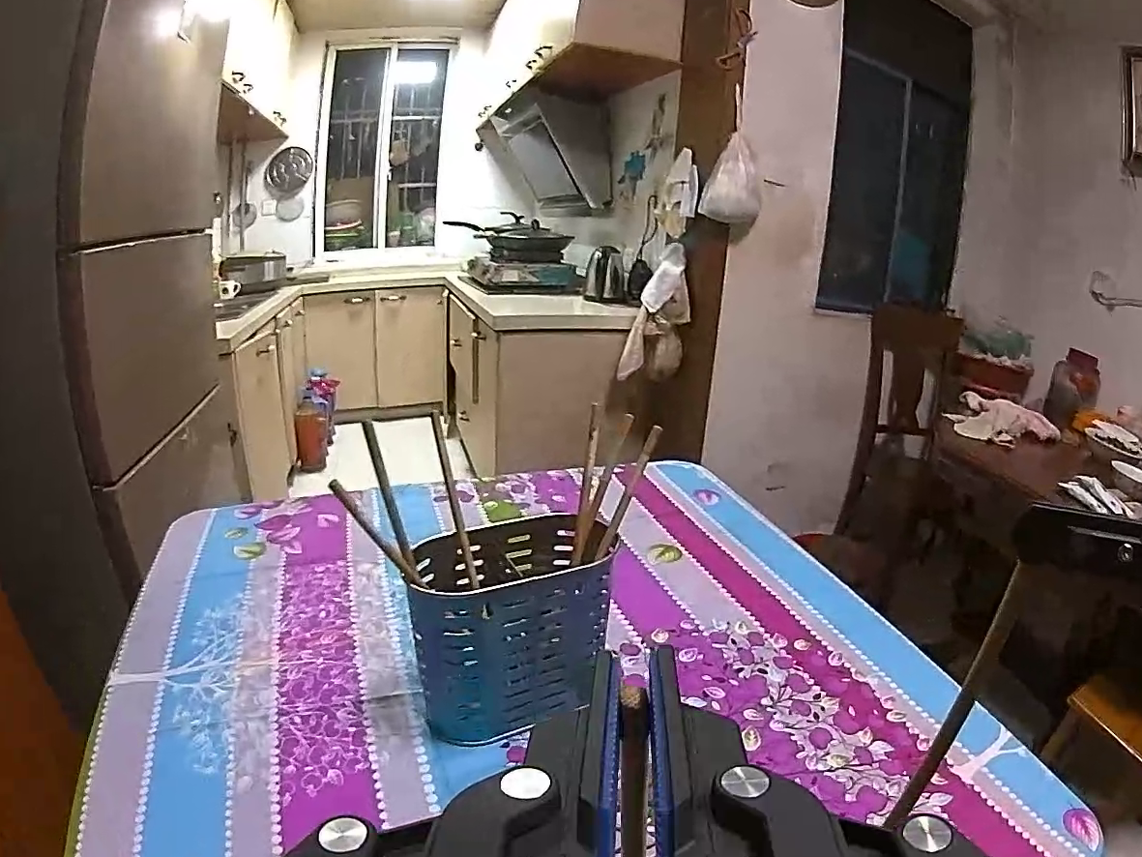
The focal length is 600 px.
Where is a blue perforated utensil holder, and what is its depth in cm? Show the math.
Location: (506, 655)
Edges: (414, 644), (607, 615)
Span in the image = sqrt((607 - 414)^2 + (644 - 615)^2) = 195 px
Real span: about 13.8 cm
Depth = focal length * real span / span in the image = 600 * 13.8 / 195 = 42.5 cm
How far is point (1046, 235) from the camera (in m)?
1.715
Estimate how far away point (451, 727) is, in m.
0.407
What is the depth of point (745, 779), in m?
0.080
